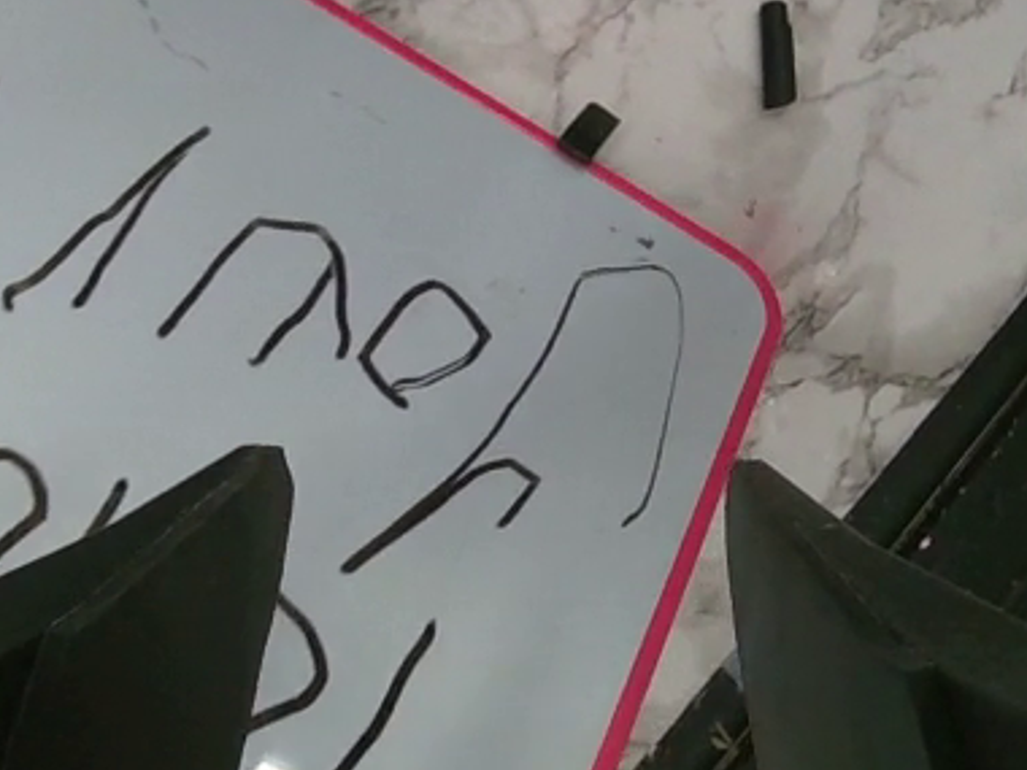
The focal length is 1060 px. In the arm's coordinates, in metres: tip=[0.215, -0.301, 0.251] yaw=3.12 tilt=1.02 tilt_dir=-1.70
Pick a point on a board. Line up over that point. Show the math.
Board: pixel (60, 206)
Going straight down, the gripper lands at: (427, 491)
Offset right in the image ≈ -0.097 m
Offset up in the image ≈ 0.075 m
Image right, in the arm's axes = (cos(yaw), sin(yaw)) = (cos(3.12), sin(3.12)) = (-1.000, 0.022)
Image up, in the arm's axes = (-sin(yaw), cos(yaw)) = (-0.022, -1.000)
Move = offset right * image right + offset up * image up = -0.097 * (-1.000, 0.022) + 0.075 * (-0.022, -1.000) = (0.095, -0.077) m
Goal = tip + move = (0.215, -0.301) + (0.095, -0.077) = (0.310, -0.378) m
Length of the move = sqrt(0.095^2 + (-0.077)^2) = 0.122 m
Already lined up (within 0.02 m)? 0.122 >= 0.02, so no
